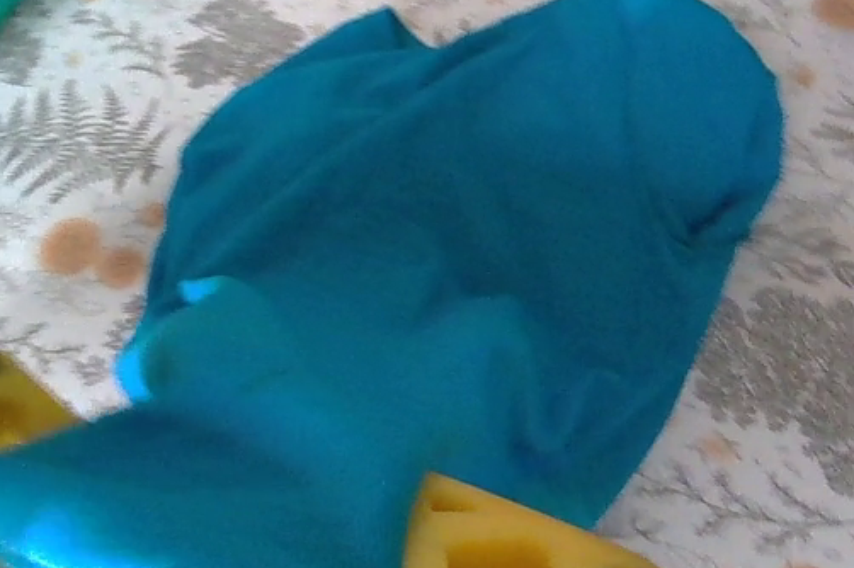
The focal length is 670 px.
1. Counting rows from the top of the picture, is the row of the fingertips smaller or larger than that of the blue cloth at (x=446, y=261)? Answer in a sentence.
The row number is larger for the fingertips.
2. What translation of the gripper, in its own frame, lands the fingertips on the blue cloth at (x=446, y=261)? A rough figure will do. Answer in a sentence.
Move the gripper 3 centimeters right, 8 centimeters down and 25 centimeters forward.
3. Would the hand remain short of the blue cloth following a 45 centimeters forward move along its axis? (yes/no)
No.
